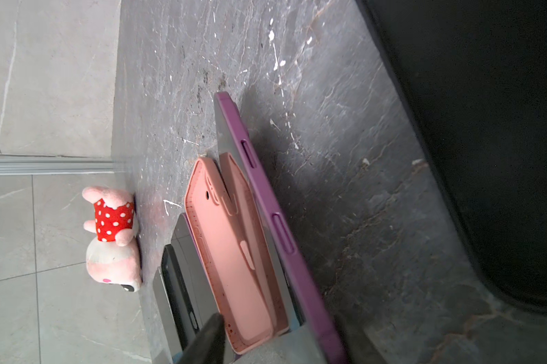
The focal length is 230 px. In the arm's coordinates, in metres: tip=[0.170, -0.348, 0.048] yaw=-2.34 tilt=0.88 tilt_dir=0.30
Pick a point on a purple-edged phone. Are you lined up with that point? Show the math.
Purple-edged phone: at (327, 353)
Spot straight below the gripper: (337, 292)
Error right in the image ≈ 0.026 m, after correcting for the viewing angle (in raw pixels, the point is left of the landing spot)
Error up in the image ≈ 0.006 m, after correcting for the viewing angle (in raw pixels, the point is below the landing spot)
Image right, in the arm's axes = (cos(yaw), sin(yaw)) = (cos(-2.34), sin(-2.34)) = (-0.696, -0.718)
Image up, in the arm's axes = (-sin(yaw), cos(yaw)) = (0.718, -0.696)
Move = error right × image right + error up × image up = 0.026 × (-0.696, -0.718) + 0.006 × (0.718, -0.696) = (-0.014, -0.023) m
Target = tip + move = (0.170, -0.348) + (-0.014, -0.023) = (0.156, -0.371) m
Distance to move = √((-0.014)² + (-0.023)²) = 0.027 m
Lined up (within 0.02 m)? 0.027 ≥ 0.02, so no
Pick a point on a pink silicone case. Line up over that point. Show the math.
Pink silicone case: at (222, 244)
Spot straight below the gripper: (337, 292)
Error right in the image ≈ -0.115 m
Error up in the image ≈ 0.001 m
Image right, in the arm's axes = (cos(yaw), sin(yaw)) = (cos(-2.34), sin(-2.34)) = (-0.696, -0.718)
Image up, in the arm's axes = (-sin(yaw), cos(yaw)) = (0.718, -0.696)
Move = error right × image right + error up × image up = -0.115 × (-0.696, -0.718) + 0.001 × (0.718, -0.696) = (0.081, 0.082) m
Target = tip + move = (0.170, -0.348) + (0.081, 0.082) = (0.251, -0.266) m
Distance to move = √(0.081² + 0.082²) = 0.115 m
Lined up to begin with (within 0.02 m)? 0.115 ≥ 0.02, so no
